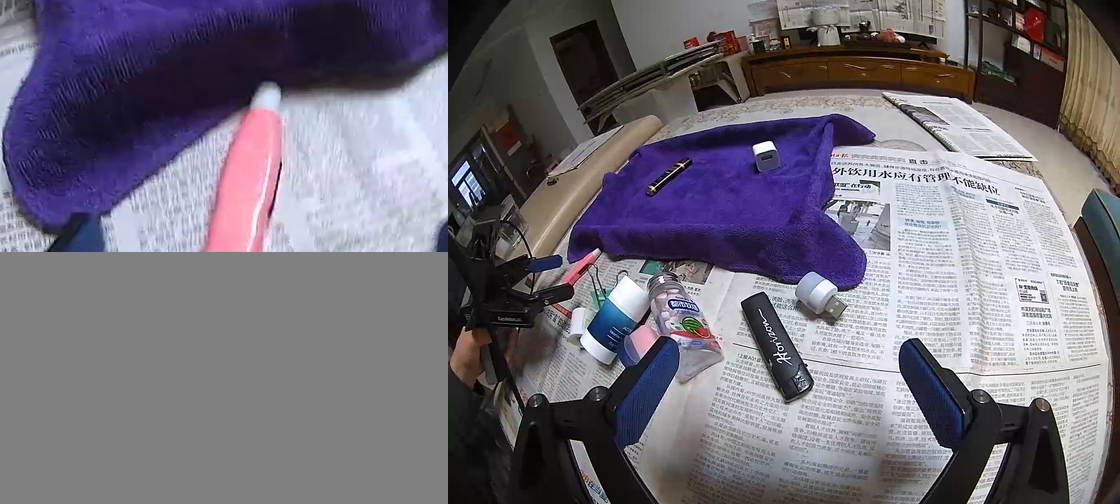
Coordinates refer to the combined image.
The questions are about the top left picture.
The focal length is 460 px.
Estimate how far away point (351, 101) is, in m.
0.158
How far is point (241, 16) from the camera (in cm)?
13.0
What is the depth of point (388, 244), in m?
0.129
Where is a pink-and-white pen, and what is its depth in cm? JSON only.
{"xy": [236, 234], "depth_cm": 11.9}
